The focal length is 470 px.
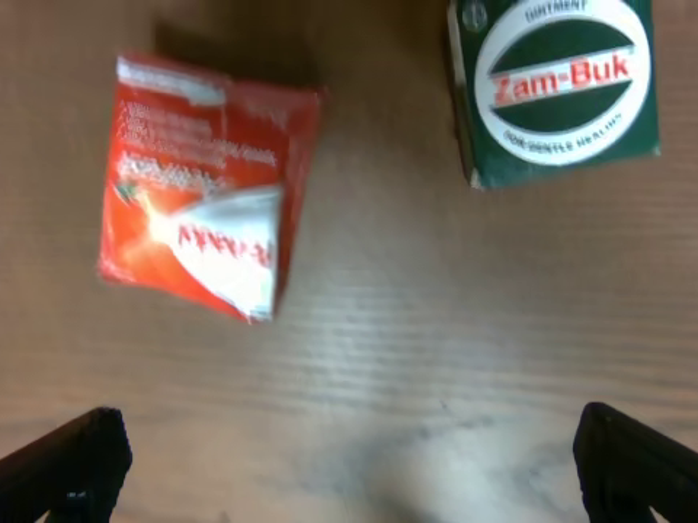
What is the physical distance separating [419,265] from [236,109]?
98 millimetres

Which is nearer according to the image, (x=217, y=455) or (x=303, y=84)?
(x=303, y=84)

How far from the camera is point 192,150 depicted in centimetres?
16.1

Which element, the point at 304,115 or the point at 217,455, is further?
the point at 217,455

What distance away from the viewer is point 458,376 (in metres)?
0.217

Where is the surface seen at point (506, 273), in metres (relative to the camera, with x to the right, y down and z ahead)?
(0.068, 0.005, 0.204)

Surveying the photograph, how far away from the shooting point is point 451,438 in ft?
0.740

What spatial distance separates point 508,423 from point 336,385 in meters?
0.082

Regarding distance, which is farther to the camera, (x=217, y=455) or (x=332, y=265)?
(x=217, y=455)

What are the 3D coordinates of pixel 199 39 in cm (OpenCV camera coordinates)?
(-6.0, -8.9, 18.7)

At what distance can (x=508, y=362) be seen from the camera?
21.4 centimetres

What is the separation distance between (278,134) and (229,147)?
0.017 metres

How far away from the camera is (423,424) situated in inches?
8.84

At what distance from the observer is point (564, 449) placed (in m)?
0.224

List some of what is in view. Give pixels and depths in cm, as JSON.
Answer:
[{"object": "green Zam-Buk box", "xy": [556, 87], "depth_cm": 16.0}, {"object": "red box", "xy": [204, 204], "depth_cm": 16.6}]

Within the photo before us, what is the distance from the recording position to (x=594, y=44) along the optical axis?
0.155 m

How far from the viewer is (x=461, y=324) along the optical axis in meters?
0.211

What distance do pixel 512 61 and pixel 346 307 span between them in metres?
0.117
